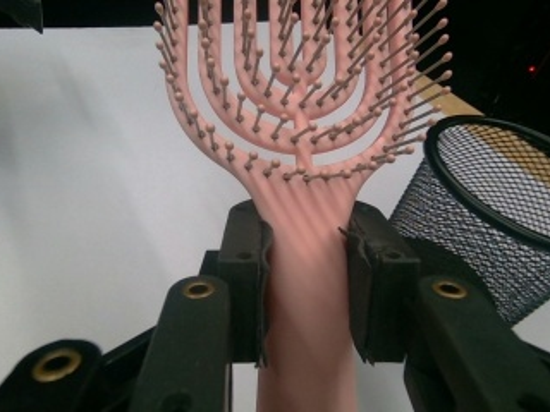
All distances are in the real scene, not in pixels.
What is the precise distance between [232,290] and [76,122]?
268 mm

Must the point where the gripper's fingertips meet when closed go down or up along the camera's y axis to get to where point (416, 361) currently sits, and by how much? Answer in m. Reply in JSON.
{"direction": "down", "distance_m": 0.021}

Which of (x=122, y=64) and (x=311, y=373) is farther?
(x=122, y=64)

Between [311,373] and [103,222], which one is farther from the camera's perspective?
[103,222]

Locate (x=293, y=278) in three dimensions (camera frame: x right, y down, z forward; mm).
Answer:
(4, 17, 85)

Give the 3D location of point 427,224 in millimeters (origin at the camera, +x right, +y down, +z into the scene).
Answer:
(68, 8, 167)

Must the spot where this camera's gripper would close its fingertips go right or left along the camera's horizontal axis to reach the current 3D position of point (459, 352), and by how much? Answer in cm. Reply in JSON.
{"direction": "right", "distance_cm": 2.0}

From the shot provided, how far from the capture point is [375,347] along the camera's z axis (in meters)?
0.078

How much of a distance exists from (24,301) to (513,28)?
1.860m

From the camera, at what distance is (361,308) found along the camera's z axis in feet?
0.260

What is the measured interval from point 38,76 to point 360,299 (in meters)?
0.352

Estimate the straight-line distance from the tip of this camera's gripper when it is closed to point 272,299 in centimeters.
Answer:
2.9

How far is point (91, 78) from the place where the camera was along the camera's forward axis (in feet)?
1.091

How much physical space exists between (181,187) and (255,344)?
19.4 cm

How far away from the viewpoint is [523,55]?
1.578 metres

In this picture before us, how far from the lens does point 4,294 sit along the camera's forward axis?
181 mm

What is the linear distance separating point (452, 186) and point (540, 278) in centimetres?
5.2

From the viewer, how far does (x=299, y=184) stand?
0.276 ft

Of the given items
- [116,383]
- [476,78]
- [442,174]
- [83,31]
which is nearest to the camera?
[116,383]

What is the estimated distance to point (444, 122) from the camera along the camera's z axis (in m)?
0.179

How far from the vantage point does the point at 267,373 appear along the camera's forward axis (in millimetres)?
91

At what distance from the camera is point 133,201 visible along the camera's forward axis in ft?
0.786

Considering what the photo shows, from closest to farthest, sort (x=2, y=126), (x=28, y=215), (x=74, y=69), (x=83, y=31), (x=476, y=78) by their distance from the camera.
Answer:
(x=28, y=215) → (x=2, y=126) → (x=74, y=69) → (x=83, y=31) → (x=476, y=78)

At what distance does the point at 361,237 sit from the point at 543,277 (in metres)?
0.111

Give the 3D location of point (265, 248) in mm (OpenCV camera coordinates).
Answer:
(-2, 9, 81)

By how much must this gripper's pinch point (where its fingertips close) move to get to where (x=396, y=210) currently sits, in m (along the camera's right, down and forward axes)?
(0.057, -0.006, 0.086)
